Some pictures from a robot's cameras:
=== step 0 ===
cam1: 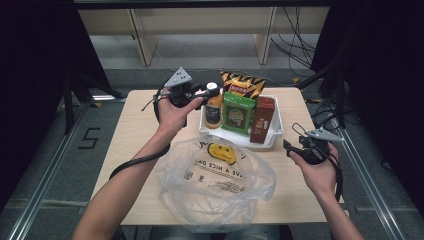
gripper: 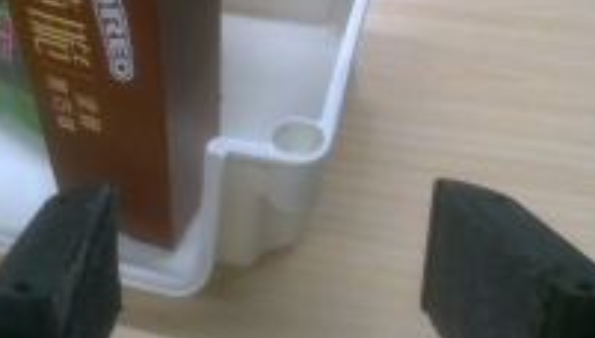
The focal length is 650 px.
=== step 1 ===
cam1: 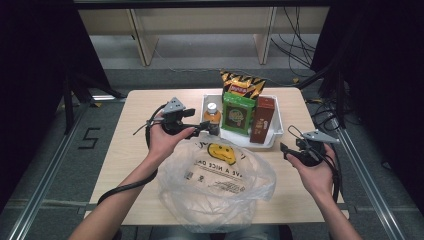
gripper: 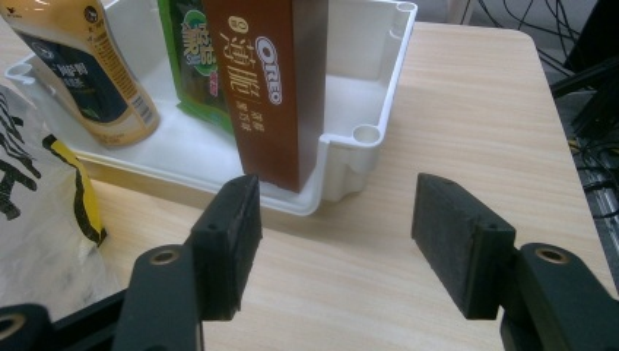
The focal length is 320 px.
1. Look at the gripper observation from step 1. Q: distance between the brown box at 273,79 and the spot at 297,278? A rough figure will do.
Best guess: 0.13 m.
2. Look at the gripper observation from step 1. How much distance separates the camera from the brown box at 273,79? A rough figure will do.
It's roughly 0.18 m from the lens.
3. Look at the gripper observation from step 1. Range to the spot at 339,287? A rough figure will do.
I'd estimate 0.21 m.
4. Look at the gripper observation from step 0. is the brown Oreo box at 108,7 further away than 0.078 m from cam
Yes.
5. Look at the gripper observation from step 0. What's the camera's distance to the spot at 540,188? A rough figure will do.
Maybe 0.30 m.
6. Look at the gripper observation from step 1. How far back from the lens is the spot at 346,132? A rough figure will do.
0.30 m, roughly.
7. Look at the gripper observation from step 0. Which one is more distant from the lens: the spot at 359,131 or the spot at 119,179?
That's the spot at 359,131.
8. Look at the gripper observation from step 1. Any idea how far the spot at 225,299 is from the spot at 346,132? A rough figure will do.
Close to 0.25 m.
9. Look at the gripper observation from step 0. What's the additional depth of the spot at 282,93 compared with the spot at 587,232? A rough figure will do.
My estimate is 0.05 m.
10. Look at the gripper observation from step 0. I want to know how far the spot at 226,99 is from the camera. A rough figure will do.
The depth is 0.32 m.
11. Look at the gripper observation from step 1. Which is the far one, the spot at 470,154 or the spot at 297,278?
The spot at 470,154 is further.
